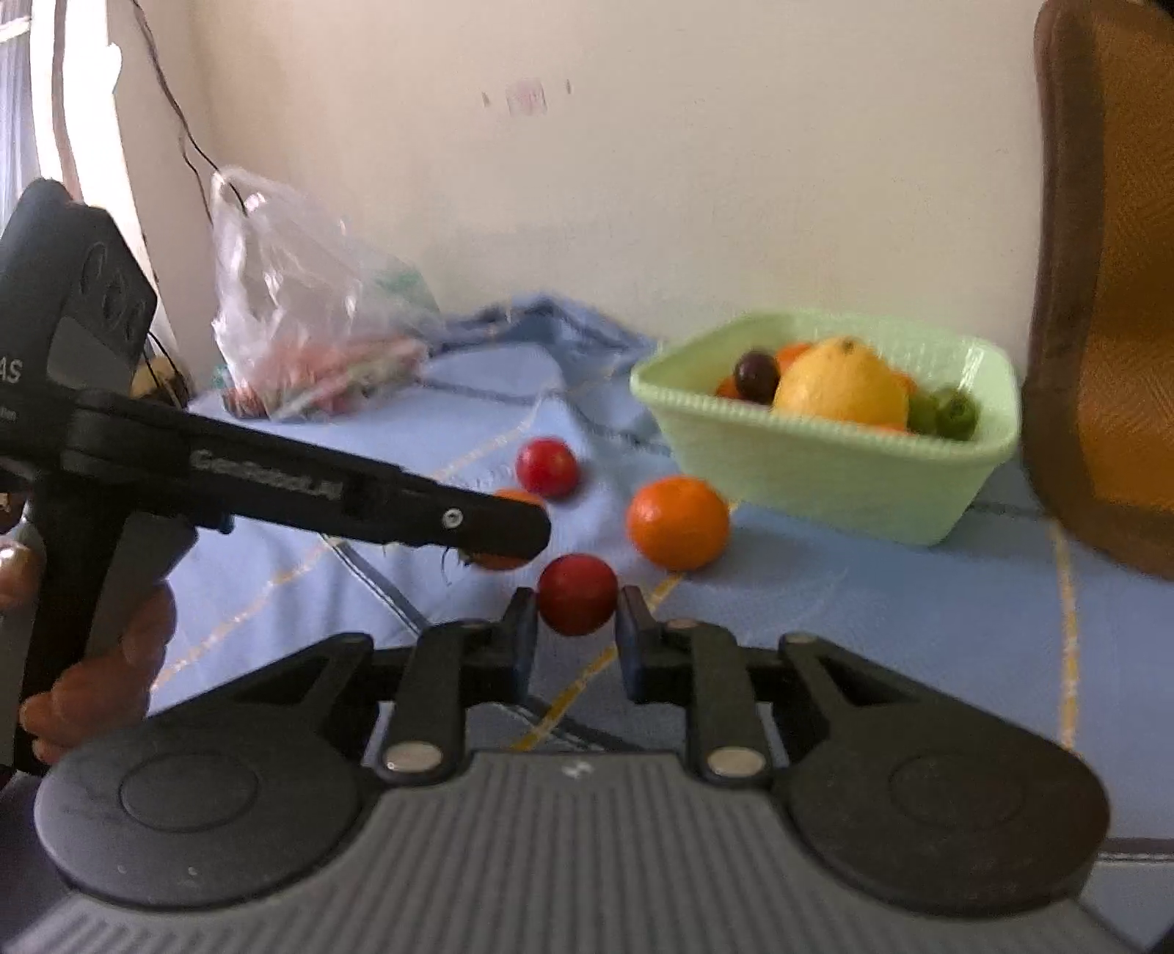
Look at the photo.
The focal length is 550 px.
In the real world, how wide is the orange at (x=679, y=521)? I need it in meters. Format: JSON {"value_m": 0.038}
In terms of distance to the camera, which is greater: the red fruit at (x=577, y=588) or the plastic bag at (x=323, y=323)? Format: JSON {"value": "plastic bag"}
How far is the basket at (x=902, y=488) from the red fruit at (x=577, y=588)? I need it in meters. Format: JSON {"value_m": 0.127}
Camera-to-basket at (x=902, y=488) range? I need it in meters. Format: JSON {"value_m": 0.172}
